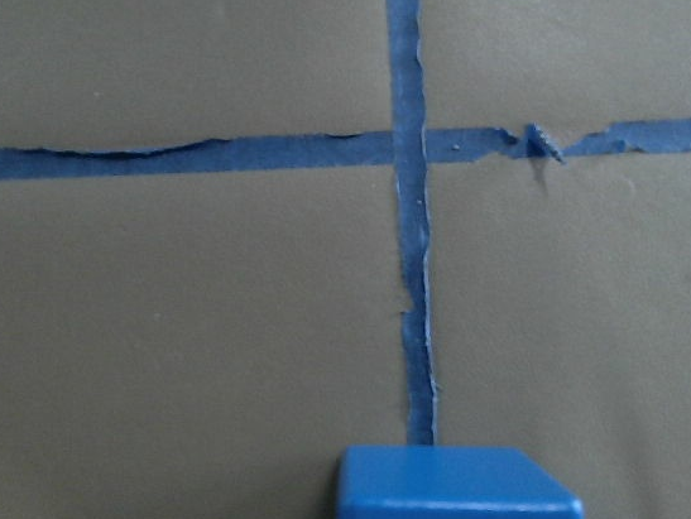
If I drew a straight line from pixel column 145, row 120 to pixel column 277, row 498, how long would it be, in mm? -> Close to 117mm.
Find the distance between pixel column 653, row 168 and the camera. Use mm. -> Somewhere near 169mm.
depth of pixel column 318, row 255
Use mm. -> The camera is 171mm from pixel column 318, row 255.
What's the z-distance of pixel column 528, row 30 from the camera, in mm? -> 173mm or so.
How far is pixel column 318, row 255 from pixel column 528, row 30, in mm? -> Just about 92mm.
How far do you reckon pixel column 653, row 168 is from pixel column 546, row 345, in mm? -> Roughly 61mm.
